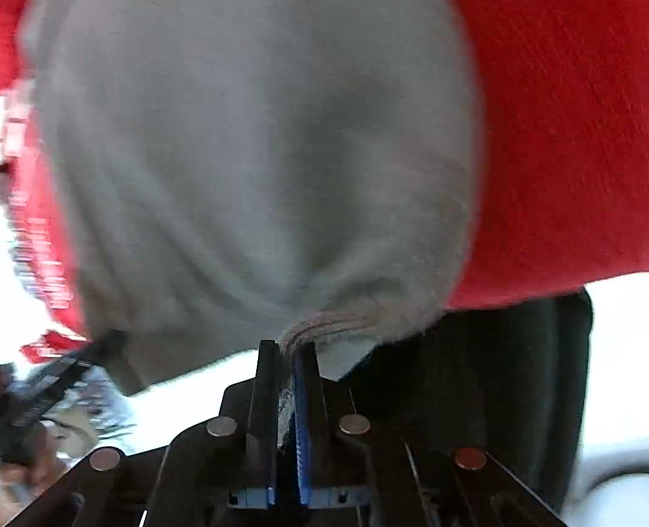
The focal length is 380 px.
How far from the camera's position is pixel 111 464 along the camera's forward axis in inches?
2.29

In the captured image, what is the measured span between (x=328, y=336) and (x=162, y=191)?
0.09m

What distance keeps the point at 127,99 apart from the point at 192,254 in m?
0.07

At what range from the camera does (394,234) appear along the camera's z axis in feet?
0.38

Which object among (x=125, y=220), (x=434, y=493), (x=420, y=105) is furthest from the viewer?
(x=125, y=220)

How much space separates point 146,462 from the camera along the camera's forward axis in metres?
0.06

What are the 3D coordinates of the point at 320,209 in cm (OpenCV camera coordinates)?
(-0.1, -1.7, 11.9)

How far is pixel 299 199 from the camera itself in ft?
0.39

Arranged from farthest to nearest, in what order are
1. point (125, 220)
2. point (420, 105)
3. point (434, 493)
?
point (125, 220) → point (420, 105) → point (434, 493)

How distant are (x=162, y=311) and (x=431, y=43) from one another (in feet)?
0.54

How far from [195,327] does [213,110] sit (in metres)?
0.11

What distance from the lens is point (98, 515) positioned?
45 millimetres

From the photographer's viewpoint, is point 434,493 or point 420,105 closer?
point 434,493

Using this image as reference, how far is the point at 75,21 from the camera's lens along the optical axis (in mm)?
120

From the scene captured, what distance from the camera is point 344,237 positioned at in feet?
0.40

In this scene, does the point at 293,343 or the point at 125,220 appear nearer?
the point at 293,343

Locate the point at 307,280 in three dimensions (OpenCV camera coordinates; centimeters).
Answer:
(-0.6, 0.6, 13.1)

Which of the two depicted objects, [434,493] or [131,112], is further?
[131,112]

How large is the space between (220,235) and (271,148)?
41mm

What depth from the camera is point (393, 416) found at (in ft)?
0.65

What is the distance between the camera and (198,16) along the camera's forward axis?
0.10 metres

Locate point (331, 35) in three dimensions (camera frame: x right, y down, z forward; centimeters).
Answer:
(0.4, -6.5, 9.3)

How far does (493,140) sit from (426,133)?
0.02 meters
